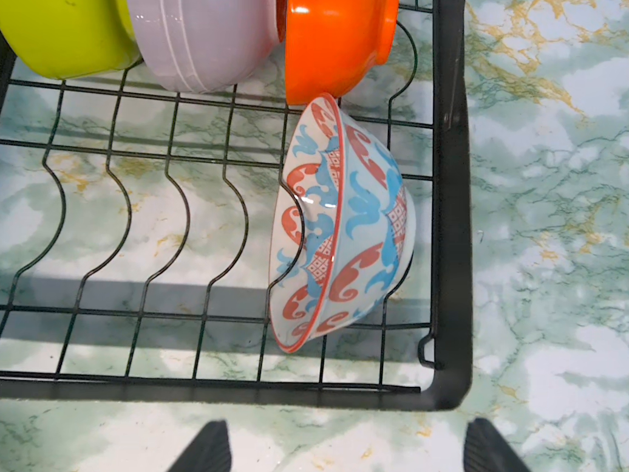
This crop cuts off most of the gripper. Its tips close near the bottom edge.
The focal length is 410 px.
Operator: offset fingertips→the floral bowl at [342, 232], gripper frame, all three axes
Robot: 2 millimeters to the right; 11 millimeters up; 76 millimeters forward
